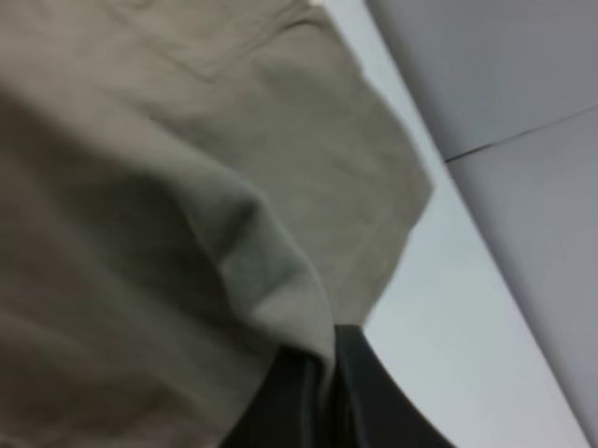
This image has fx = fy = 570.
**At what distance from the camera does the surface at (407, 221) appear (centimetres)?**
Approx. 43.0 cm

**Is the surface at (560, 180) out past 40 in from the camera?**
No

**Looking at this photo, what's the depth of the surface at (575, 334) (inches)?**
Approx. 20.1 in

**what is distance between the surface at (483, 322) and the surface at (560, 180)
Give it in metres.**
Approx. 0.129 m

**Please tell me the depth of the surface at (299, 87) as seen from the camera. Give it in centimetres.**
Approx. 38.7 cm

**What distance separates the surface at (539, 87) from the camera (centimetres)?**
Approx. 42.6 cm

